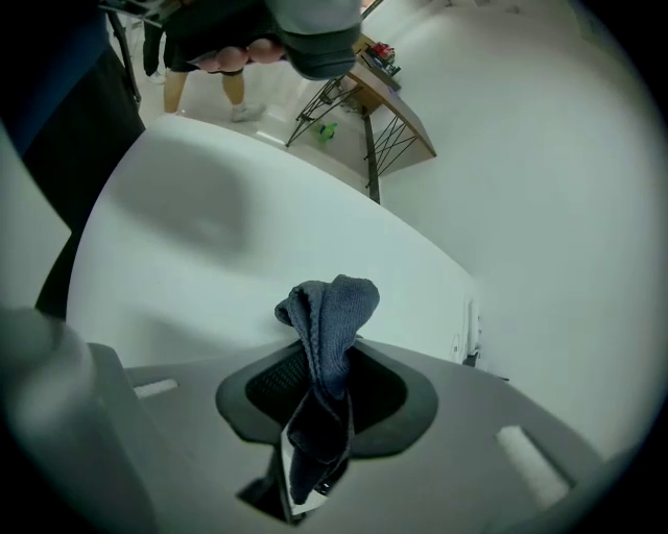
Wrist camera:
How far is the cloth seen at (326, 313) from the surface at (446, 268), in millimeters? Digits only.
519
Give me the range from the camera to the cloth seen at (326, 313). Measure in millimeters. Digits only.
86
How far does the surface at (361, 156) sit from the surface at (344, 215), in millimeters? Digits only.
1893
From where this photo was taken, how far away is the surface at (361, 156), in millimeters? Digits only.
1672
